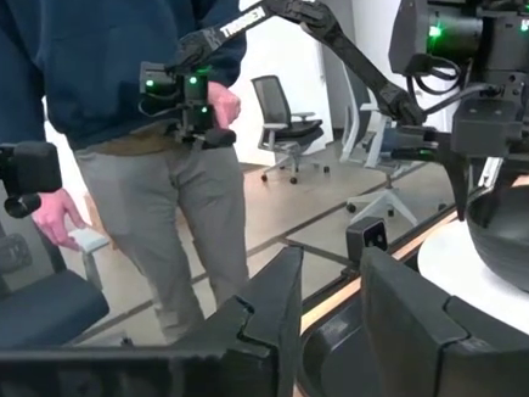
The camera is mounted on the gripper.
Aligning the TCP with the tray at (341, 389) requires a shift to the right.
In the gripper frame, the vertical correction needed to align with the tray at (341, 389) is 193 mm down.
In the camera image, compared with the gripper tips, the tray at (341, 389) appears lower.
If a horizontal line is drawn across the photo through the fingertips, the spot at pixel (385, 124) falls above it.
